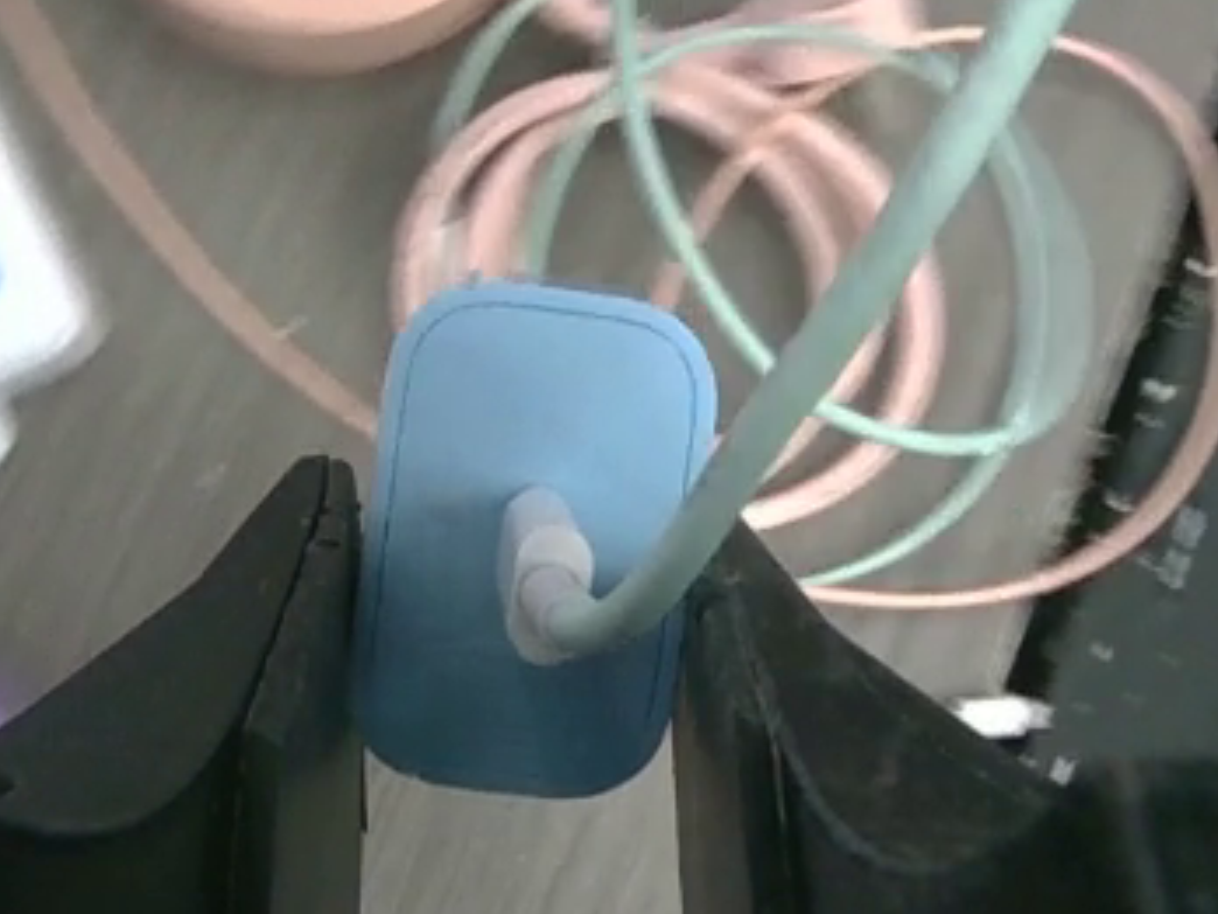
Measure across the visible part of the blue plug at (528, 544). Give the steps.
True size ≈ 4.1 cm
Opposite edges: (491, 789), (567, 291)
Size in the image = √((567 - 491)² + (789 - 291)²) = 504 px
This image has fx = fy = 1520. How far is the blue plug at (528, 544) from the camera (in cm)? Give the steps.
Depth = focal length · true size / size in the image = 1520 · 4.1 / 504 = 12.4 cm
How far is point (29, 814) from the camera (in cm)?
6.7
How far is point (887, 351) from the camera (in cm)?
33.5
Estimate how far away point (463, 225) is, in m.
0.32
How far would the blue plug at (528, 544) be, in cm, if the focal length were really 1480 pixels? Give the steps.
Depth = focal length · true size / size in the image = 1480 · 4.1 / 504 = 12.0 cm
